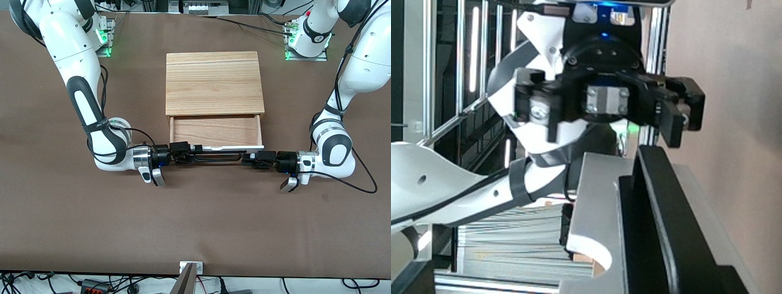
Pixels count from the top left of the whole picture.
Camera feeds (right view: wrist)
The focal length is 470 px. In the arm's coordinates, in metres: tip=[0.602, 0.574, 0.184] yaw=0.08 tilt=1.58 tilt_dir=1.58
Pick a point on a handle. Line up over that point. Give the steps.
Handle: pixel (670, 259)
Where the gripper would land: (631, 277)
Gap right in the picture ~ 0.015 m
Gap up in the picture ~ -0.022 m, ignoring height (the point only appears above the landing spot because of the viewpoint)
Picture right, in the arm's axes = (cos(yaw), sin(yaw)) = (cos(0.08), sin(0.08)) = (0.997, 0.080)
Picture up, in the arm's axes = (-sin(yaw), cos(yaw)) = (-0.080, 0.997)
Move = gap right * picture right + gap up * picture up = 0.015 * (0.997, 0.080) + (-0.022) * (-0.080, 0.997) = (0.017, -0.021) m
Target = tip + move = (0.602, 0.574) + (0.017, -0.021) = (0.619, 0.553) m
Distance to move = sqrt(0.017**2 + (-0.021)**2) = 0.027 m
Lined up before the move (within 0.02 m)? 0.027 >= 0.02, so no
